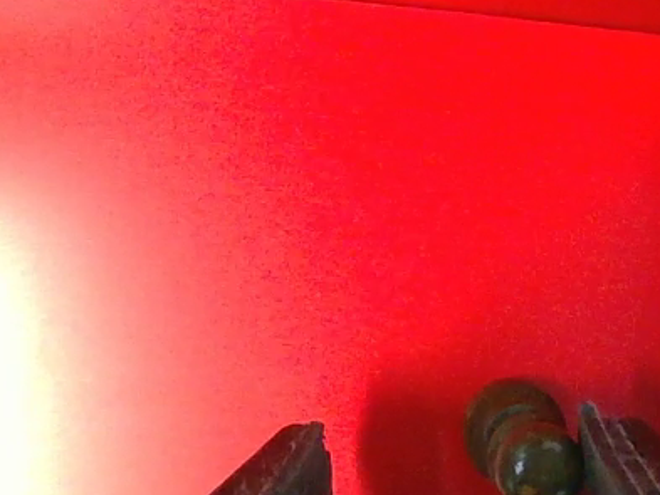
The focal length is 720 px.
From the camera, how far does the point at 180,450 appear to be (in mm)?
115

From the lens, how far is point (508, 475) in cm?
8.9

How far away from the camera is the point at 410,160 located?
4.44 inches

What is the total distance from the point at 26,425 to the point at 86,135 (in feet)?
0.145

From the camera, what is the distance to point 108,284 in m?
0.116

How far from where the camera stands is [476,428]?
106 millimetres

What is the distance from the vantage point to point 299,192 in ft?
0.374

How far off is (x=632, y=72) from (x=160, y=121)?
0.246 feet

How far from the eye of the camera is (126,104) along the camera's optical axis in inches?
4.58

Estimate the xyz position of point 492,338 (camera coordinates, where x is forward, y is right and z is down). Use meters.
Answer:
(0.111, 0.026, 0.014)

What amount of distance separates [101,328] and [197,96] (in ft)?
0.124

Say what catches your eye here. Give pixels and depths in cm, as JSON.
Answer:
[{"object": "red tray", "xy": [244, 138], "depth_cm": 11.5}]

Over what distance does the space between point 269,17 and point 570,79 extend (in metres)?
0.049

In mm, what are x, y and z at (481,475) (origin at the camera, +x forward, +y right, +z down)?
(110, 23, 35)

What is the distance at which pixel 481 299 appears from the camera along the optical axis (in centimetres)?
11.2
